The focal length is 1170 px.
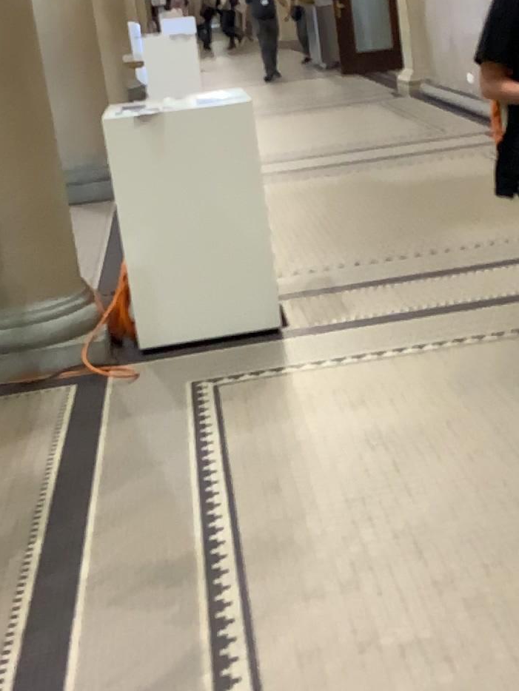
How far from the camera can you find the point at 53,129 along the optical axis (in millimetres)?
4875

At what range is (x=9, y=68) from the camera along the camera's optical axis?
4.72 metres

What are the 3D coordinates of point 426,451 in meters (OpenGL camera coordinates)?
(0.51, -0.32, -3.61)

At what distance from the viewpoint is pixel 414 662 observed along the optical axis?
257 cm

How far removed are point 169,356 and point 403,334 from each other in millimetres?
964

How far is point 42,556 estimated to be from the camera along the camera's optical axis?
3.31 meters

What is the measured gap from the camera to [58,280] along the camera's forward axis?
16.4 ft

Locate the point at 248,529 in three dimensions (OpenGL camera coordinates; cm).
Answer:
(-3, -50, -329)

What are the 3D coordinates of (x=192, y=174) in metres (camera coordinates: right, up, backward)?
(-0.27, 0.69, -4.72)

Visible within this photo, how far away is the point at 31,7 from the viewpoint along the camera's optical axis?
4773 mm

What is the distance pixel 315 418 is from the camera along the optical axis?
403 centimetres

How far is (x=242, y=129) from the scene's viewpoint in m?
4.74

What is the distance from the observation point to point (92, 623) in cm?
292
